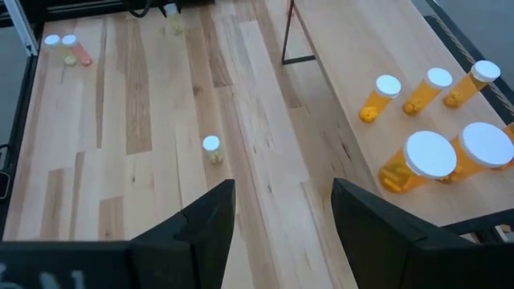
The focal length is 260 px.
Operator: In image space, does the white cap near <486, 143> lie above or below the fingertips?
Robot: above
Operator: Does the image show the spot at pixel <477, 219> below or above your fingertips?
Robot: below
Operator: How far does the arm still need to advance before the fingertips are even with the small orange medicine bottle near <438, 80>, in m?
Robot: 0.193 metres
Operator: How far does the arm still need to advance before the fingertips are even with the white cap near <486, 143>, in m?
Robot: 0.132 metres
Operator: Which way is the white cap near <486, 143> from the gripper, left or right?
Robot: right
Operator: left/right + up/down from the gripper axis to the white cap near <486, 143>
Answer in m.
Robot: right by 0.201 metres / down by 0.027 metres
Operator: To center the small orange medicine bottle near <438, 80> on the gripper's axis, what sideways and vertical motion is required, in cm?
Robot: right by 18.3 centimetres / up by 2.4 centimetres
